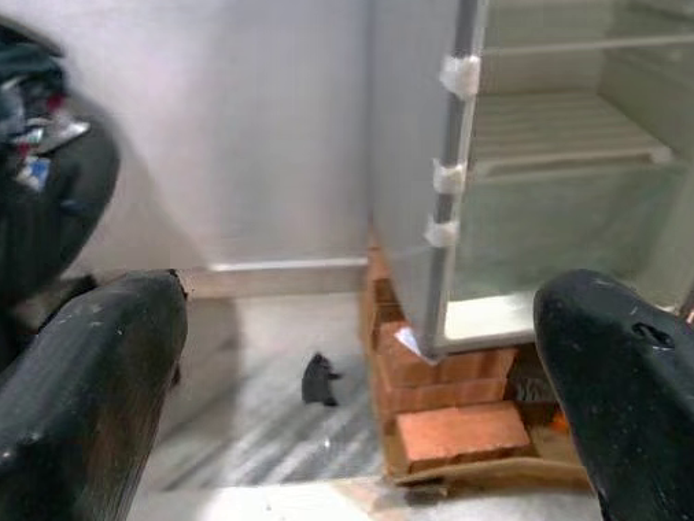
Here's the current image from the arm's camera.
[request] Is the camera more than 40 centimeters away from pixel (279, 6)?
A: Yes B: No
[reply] A
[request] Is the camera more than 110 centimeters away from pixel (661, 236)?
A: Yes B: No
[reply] B
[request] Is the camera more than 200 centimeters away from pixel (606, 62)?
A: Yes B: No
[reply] B
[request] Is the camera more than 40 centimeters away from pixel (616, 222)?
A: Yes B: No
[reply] A
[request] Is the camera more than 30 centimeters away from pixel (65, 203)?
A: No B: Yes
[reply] B
